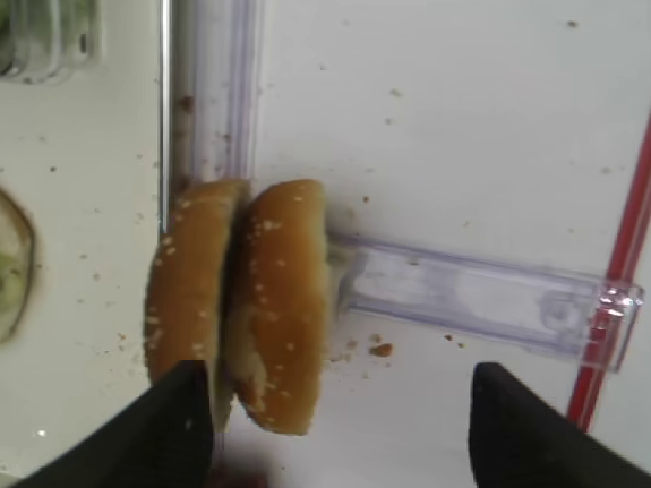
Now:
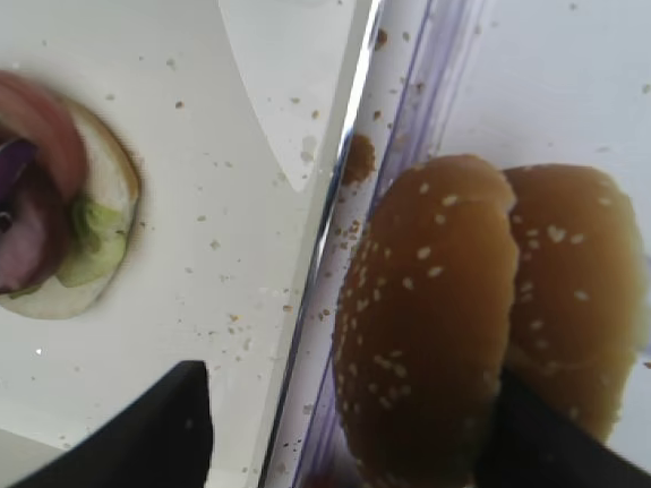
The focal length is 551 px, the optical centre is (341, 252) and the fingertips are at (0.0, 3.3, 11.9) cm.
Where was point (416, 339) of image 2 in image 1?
[164, 299]
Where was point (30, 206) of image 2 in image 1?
out of view
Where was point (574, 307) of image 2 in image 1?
[277, 271]
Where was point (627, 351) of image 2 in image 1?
[316, 298]
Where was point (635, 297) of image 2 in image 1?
[314, 260]
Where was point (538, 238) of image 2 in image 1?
[260, 229]
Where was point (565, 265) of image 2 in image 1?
[272, 244]
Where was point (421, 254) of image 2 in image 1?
[166, 241]
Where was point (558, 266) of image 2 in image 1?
[268, 245]
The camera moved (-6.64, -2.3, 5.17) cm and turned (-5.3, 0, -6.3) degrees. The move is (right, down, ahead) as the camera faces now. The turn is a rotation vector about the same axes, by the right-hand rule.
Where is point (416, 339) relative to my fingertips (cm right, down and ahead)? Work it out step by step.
In image 1: (164, 299)
Lens distortion: small
Without the rotation = (164, 299) rotated by (5.3, 0, 6.3) degrees = (163, 228)
Parallax in x = 163 − 416 = -253 px
Pixels from centre = 163 − 341 = -178 px
Depth = (focal length × move right − pixels from centre × move ahead) ÷ parallax = (551 × (-6.64) − (-178) × 5.17) ÷ (-253) = (-3658.64 − (-920.26)) ÷ (-253) = -2738.38 ÷ (-253) = 10.8 cm
Right of the camera = (x − centre x) × depth ÷ focal length = (416 − 341) × 10.8 ÷ 551 = 1.5 cm
Down from the camera = (y − centre y) × depth ÷ focal length = (339 − 252) × 10.8 ÷ 551 = 1.7 cm
From the fingertips = (right, down, depth) − fingertips = (1.5, 1.7, 10.8) − (0.0, 3.3, 11.9) = (1.5, -1.6, -1.1) cm
If I closed now, would that point be between the fingertips? no
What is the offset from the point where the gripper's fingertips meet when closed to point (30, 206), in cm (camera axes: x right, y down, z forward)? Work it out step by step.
In image 1: out of view, so can't triangulate
Depth ≈ 17.7 cm
Right of the camera = (x − centre x) × depth ÷ focal length = (30 − 341) × 17.7 ÷ 551 = -10.0 cm
Down from the camera = (y − centre y) × depth ÷ focal length = (206 − 252) × 17.7 ÷ 551 = -1.5 cm
From the fingertips = (right, down, depth) − fingertips = (-10.0, -1.5, 17.7) − (0.0, 3.3, 11.9) = (-10.0, -4.8, 5.8) cm
If I closed now, would that point be between the fingertips? no
